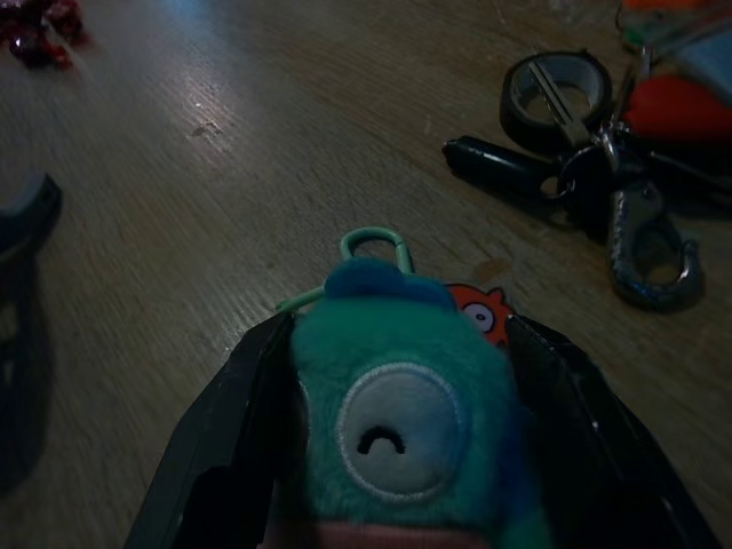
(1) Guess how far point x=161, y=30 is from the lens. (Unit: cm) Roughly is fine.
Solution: 30
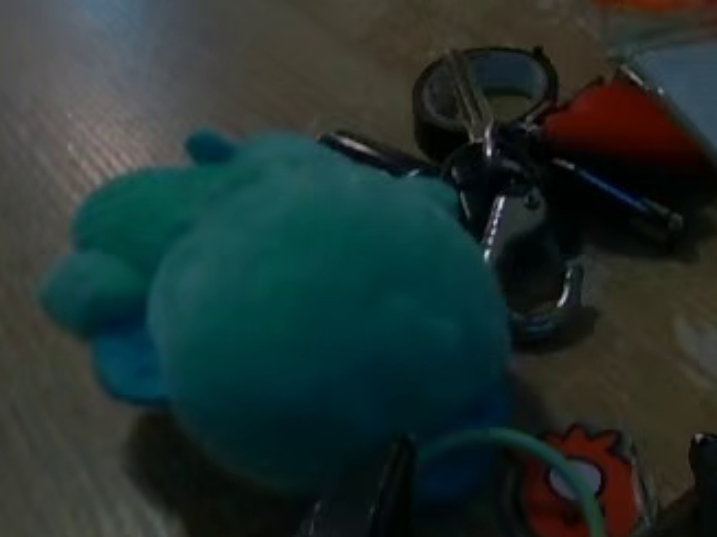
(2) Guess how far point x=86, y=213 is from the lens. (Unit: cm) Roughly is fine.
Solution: 19
